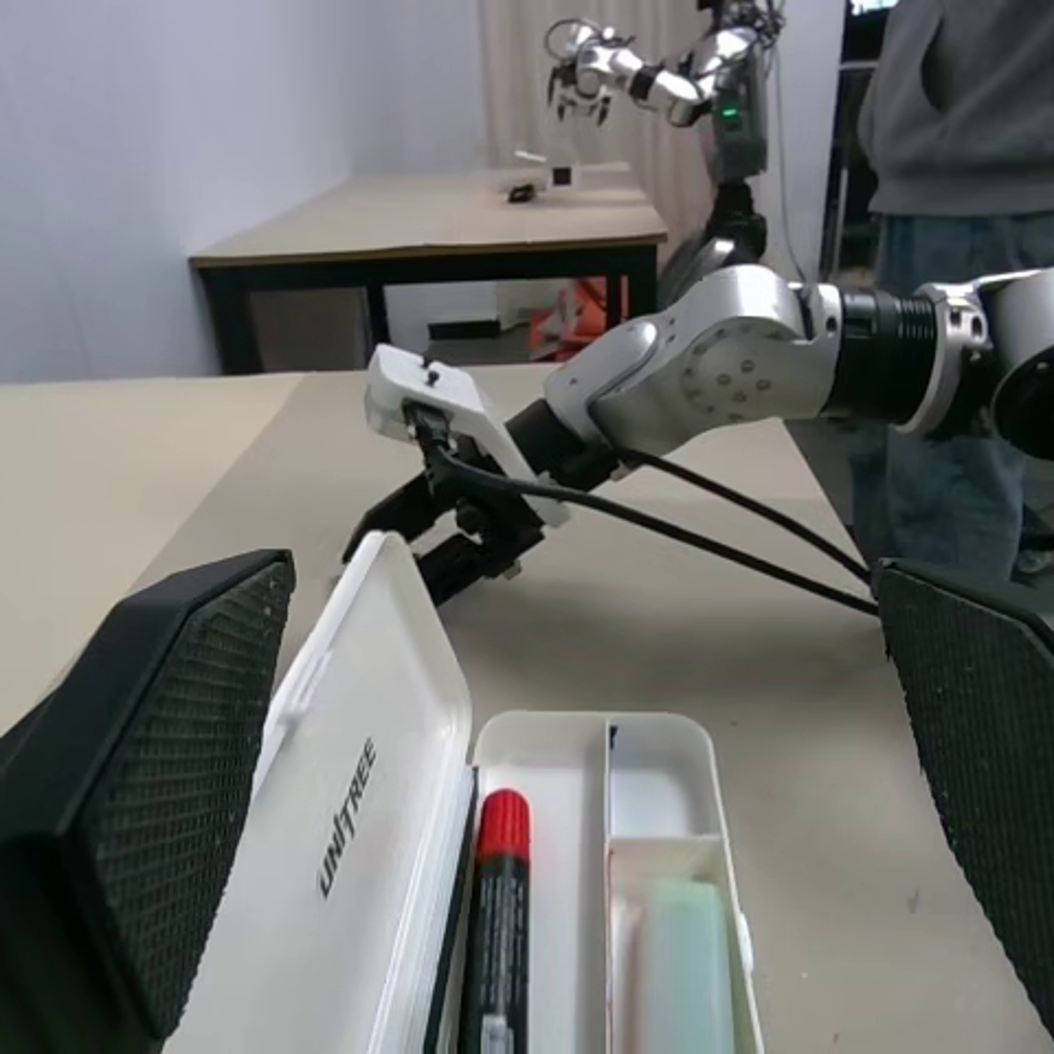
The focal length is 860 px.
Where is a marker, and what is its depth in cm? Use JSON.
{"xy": [495, 971], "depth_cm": 23.2}
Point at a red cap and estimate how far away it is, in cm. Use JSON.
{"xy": [506, 833], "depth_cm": 27.6}
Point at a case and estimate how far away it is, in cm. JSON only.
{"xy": [334, 945], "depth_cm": 20.9}
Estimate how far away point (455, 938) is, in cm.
25.0
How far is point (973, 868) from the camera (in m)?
0.08
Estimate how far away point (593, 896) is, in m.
0.26
